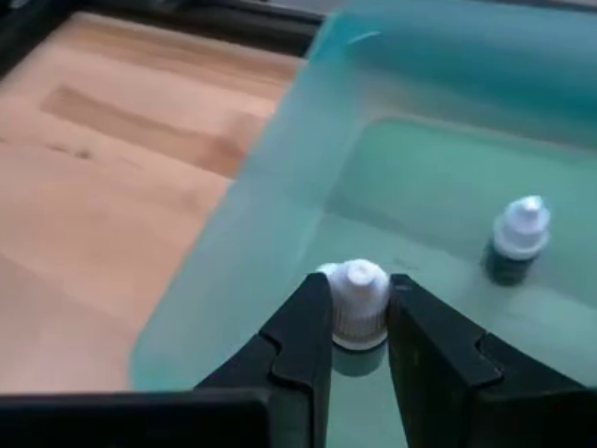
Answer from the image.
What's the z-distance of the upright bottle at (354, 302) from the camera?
10 cm.
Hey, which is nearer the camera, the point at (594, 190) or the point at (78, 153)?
The point at (594, 190).
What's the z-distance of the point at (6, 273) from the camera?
24 cm.
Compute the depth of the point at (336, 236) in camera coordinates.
22 cm.
